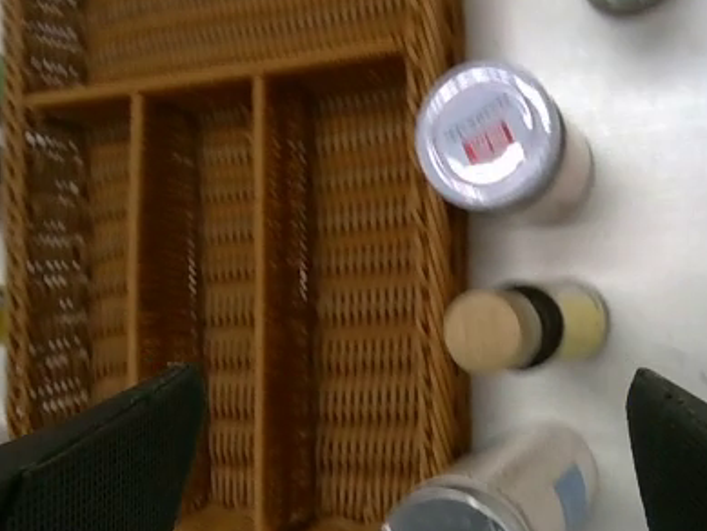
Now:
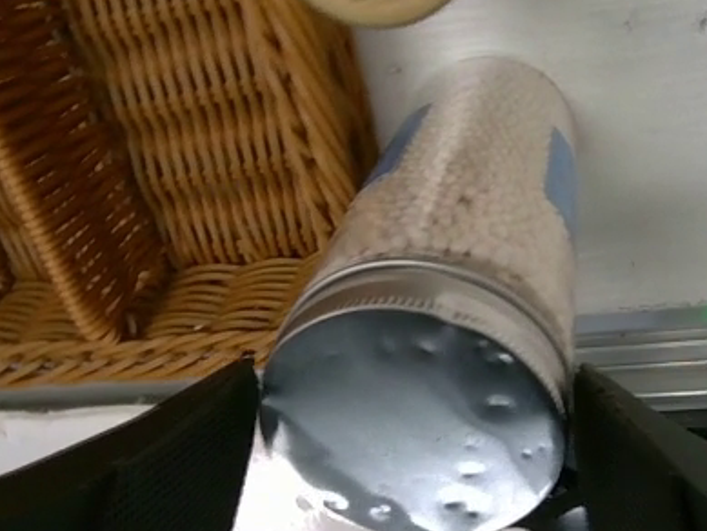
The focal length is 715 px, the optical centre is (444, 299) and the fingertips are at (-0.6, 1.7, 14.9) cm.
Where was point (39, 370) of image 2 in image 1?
out of view
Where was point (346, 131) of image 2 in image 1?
[454, 444]
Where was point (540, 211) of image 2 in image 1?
[547, 494]
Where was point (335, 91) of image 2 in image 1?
[453, 420]
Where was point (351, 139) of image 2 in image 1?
[455, 450]
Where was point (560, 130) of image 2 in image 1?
[580, 467]
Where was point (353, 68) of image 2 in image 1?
[466, 408]
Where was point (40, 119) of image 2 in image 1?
[282, 400]
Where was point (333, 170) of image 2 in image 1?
[442, 461]
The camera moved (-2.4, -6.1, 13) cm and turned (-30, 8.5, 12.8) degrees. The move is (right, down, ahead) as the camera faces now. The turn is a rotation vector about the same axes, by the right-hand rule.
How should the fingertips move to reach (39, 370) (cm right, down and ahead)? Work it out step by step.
Same point in image 1: out of view, so can't triangulate
Estimated depth ~ 26.5 cm
Right of the camera ~ -15.2 cm
Down from the camera ~ 2.6 cm
From the fingertips = (right, down, depth) - fingertips = (-15.2, 2.6, 26.5) - (-0.6, 1.7, 14.9) = (-14.6, 0.9, 11.6) cm
Between the fingers? no
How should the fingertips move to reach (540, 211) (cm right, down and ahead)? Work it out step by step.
Same point in image 1: (547, 494)
Lens distortion: small
Without the rotation = (547, 494) rotated by (30, -8.5, -12.8) degrees = (437, 98)
Parallax in y = 98 - 211 = -113 px
Pixels from centre = 98 - 299 = -201 px
Depth = (focal length * move down - pixels from centre * move ahead) / parallax = (715 * (-6.1) - (-201) * 13) / (-113) = (-4361.5 - (-2613)) / (-113) = -1748.5 / (-113) = 15.5 cm
Right of the camera = (x - centre x) * depth / focal length = (540 - 444) * 15.5 / 715 = 2.1 cm
Down from the camera = (y - centre y) * depth / focal length = (211 - 299) * 15.5 / 715 = -1.9 cm
From the fingertips = (right, down, depth) - fingertips = (2.1, -1.9, 15.5) - (-0.6, 1.7, 14.9) = (2.7, -3.6, 0.6) cm
Between the fingers? no
